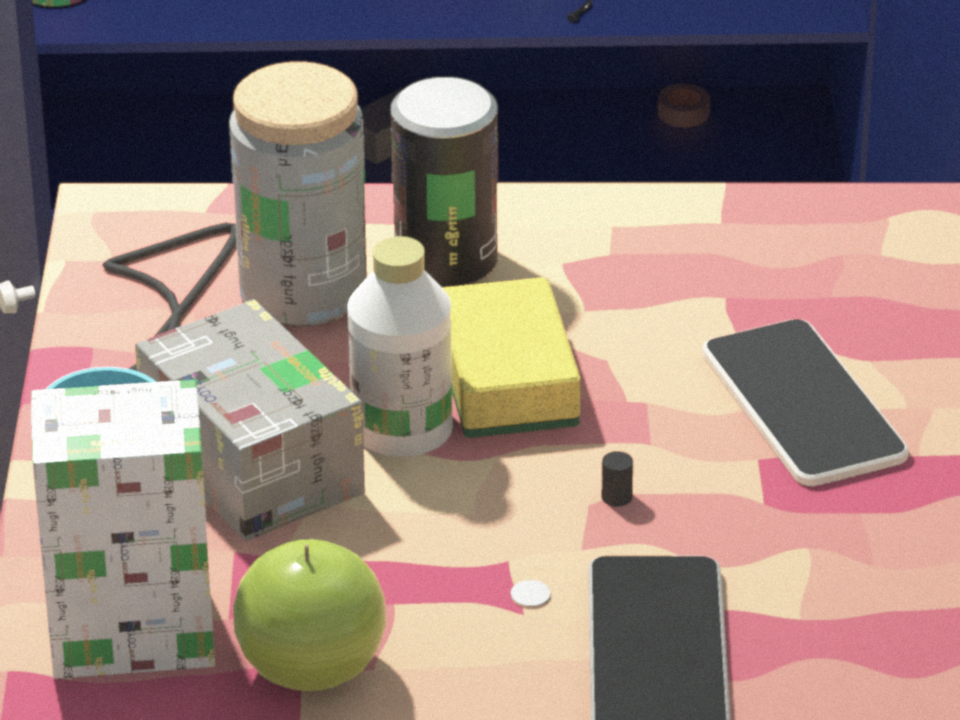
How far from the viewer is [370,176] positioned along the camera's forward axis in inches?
144.96

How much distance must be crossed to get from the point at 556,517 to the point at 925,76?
128.9cm

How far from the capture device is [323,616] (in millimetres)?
2016

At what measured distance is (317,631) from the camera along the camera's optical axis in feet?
6.612

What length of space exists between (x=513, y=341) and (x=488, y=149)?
0.134 meters

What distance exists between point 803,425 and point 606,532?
0.151m

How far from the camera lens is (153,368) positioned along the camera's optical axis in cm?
220.1

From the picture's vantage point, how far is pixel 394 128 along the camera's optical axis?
7.620 ft

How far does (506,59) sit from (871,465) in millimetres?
1629

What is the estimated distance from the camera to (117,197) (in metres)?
2.461

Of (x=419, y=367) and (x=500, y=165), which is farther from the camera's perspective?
(x=500, y=165)

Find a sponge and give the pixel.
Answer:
(511, 359)

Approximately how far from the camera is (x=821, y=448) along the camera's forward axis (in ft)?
7.300

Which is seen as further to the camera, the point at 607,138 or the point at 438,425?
the point at 607,138

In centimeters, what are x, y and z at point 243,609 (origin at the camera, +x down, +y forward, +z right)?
(13.6, 203.4, -12.9)

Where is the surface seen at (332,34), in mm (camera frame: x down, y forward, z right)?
(-301, 3458, -136)

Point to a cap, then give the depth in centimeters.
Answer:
(617, 478), 218.2 centimeters

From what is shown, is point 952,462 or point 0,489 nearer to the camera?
point 952,462

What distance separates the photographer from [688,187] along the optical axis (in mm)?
2467
